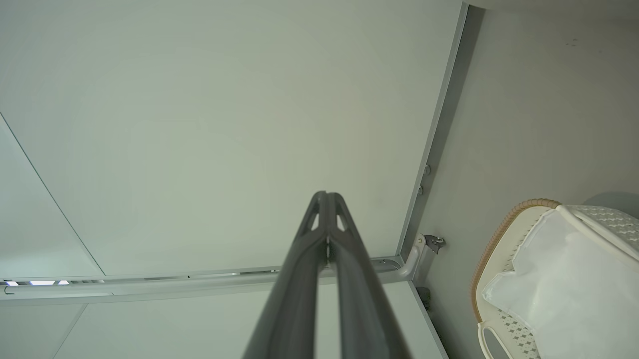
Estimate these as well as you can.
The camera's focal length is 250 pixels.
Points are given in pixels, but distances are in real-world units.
As the crow flies, the spot at pixel (248, 145) to the spot at pixel (584, 115) is 735 millimetres.
Measured from the camera, the closer of the spot at pixel (536, 182) and the spot at pixel (584, 115) is the spot at pixel (584, 115).
The distance from the camera to the spot at pixel (248, 145) is 716 millimetres.
Measured from the camera, the spot at pixel (169, 306) is 779 millimetres away.
In camera coordinates, the spot at pixel (367, 18) has a depth of 582 millimetres.
The estimated depth of the spot at pixel (117, 26) from the camera is 529 millimetres.
Along the camera's viewing axis, the spot at pixel (108, 35) is 534 millimetres out.
The distance from the spot at pixel (117, 26) to the spot at pixel (367, 18) is 575 millimetres.
